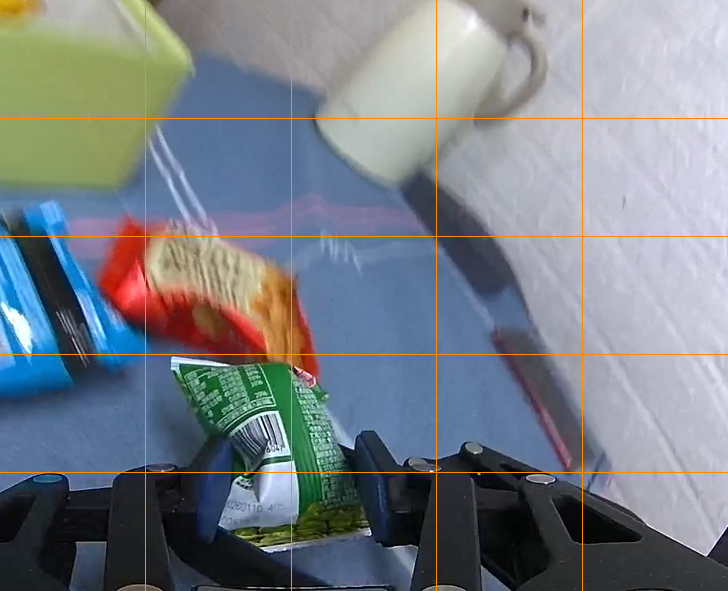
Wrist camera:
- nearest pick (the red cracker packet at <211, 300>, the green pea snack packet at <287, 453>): green pea snack packet
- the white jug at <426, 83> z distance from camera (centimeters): 50
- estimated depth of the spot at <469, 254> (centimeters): 55
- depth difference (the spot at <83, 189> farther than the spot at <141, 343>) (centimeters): 6
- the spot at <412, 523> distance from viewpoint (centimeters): 10
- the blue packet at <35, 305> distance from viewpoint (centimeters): 16
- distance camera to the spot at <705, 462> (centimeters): 47
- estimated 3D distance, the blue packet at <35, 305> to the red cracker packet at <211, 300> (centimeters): 7
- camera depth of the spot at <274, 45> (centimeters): 78
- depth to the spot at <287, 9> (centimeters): 76
